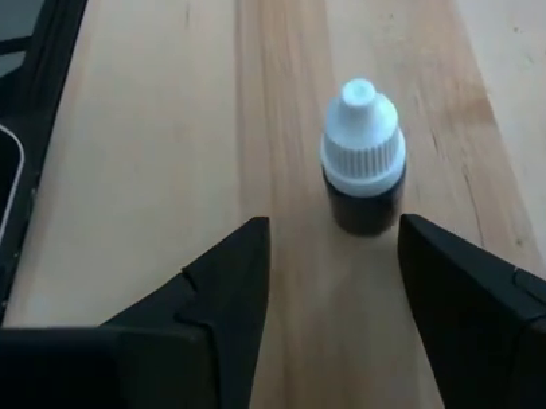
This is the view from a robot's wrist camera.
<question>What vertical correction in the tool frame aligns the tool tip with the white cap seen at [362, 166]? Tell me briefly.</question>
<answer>Should be 26 millimetres up.</answer>
